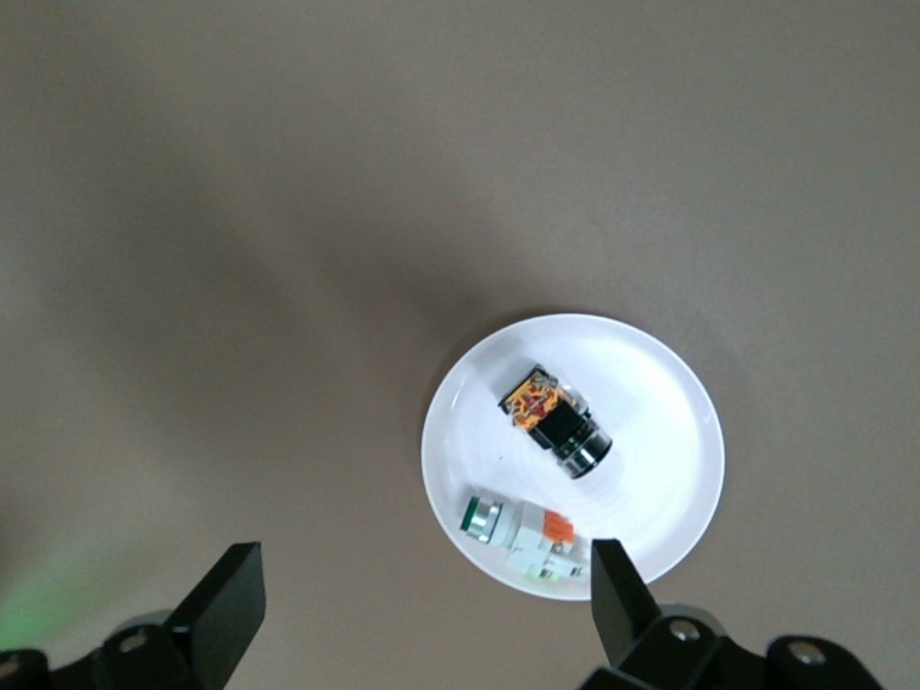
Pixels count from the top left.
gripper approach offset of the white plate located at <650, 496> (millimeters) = 180
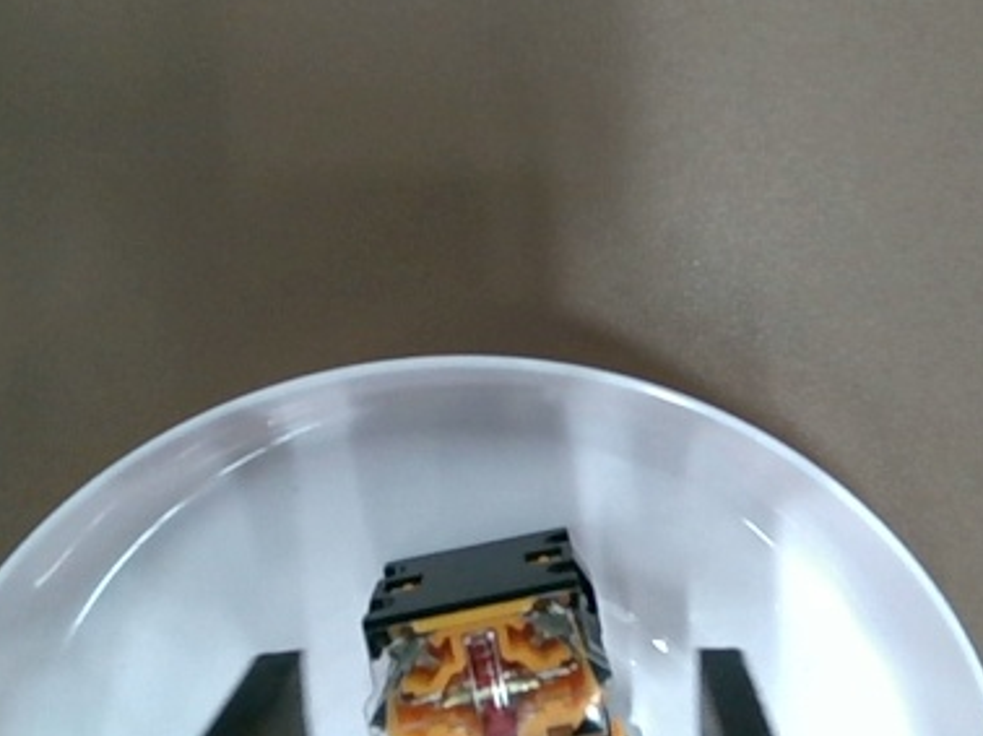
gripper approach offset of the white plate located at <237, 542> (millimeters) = 6
